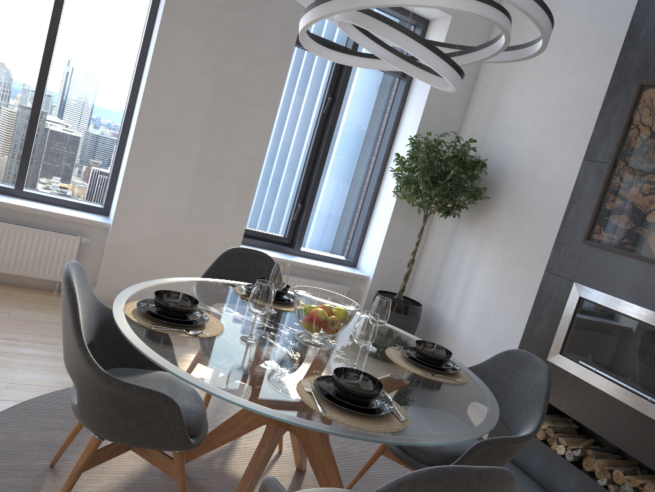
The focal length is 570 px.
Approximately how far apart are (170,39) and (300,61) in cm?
127

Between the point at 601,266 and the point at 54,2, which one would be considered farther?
the point at 54,2

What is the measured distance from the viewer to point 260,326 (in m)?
2.23

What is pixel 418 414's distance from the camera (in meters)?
1.81

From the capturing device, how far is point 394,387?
6.51 feet

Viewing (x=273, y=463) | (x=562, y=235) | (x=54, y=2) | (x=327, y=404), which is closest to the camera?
(x=327, y=404)

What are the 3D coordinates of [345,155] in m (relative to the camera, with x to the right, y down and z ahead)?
(0.17, -0.84, 5.33)

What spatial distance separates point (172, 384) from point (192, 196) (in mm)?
2427

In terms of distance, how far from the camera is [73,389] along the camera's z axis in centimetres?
198

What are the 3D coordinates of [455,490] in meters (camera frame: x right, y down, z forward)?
(0.28, 0.54, 1.25)

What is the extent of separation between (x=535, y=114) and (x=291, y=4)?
6.80 ft

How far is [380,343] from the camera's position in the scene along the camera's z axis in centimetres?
250

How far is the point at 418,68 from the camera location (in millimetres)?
2302

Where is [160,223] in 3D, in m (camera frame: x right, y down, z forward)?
(-1.27, -0.17, 4.33)

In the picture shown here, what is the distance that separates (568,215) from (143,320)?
2.74m

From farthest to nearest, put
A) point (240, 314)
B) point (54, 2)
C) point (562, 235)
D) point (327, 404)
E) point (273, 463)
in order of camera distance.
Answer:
1. point (54, 2)
2. point (562, 235)
3. point (273, 463)
4. point (240, 314)
5. point (327, 404)

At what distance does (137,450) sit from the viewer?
2.08 metres

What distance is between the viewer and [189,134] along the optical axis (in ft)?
14.0

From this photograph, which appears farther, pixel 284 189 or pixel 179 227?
pixel 284 189

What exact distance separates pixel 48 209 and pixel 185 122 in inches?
45.8

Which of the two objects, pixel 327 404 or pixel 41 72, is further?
pixel 41 72

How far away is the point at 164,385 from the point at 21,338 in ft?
5.40

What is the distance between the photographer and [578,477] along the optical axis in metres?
3.16
